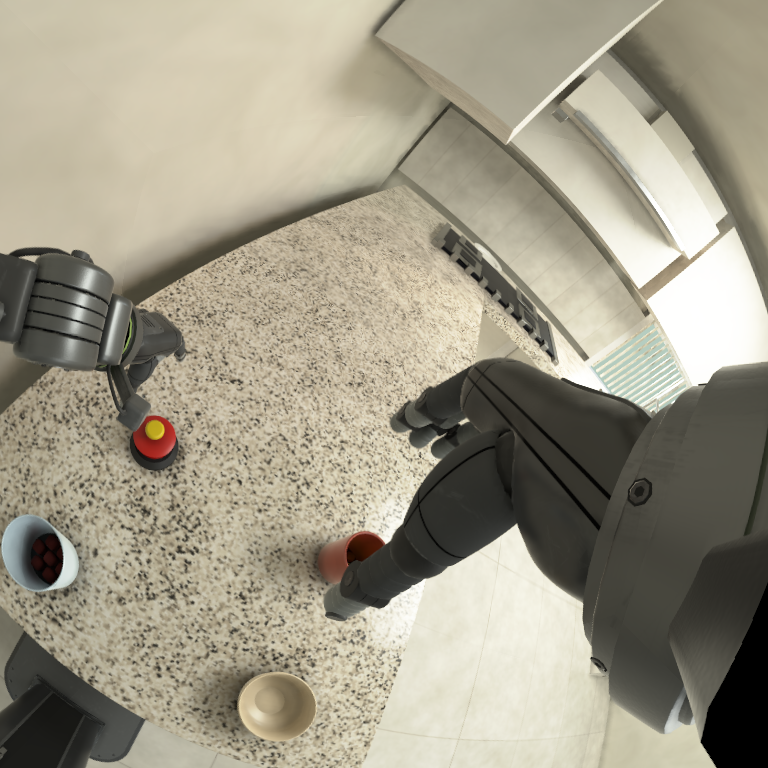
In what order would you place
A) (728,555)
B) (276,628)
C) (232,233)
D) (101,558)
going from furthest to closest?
(232,233), (276,628), (101,558), (728,555)

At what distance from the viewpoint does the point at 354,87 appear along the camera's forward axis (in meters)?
0.824

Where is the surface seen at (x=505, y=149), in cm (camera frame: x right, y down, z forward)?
(83.1, -160.4, 184.9)

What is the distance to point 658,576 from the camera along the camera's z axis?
2.5cm

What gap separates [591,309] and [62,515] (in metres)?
2.921

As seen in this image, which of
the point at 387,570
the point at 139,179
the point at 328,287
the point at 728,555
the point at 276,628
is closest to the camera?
the point at 728,555

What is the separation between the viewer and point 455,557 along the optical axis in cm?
7.9

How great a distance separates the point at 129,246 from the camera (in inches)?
22.89

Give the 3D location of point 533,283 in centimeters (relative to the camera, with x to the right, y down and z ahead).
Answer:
(111.5, -74.9, 230.4)

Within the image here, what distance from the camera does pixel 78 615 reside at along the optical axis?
236 millimetres

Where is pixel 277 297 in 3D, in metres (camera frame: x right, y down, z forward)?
(-0.252, -0.205, 0.764)

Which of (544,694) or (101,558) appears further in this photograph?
(544,694)

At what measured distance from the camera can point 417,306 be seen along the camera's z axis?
3.737 ft

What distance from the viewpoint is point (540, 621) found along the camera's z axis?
188.9 centimetres

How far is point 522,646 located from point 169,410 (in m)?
2.451

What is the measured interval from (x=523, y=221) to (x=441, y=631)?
2.610 metres

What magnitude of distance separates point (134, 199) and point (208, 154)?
0.689 ft

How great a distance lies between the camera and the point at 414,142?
1.988 meters

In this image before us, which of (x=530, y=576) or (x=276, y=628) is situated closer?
(x=276, y=628)

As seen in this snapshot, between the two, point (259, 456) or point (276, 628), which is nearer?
point (276, 628)

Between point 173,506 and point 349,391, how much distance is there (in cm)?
43.8

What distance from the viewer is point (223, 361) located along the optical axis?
58.9 cm

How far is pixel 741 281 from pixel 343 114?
2.520 m
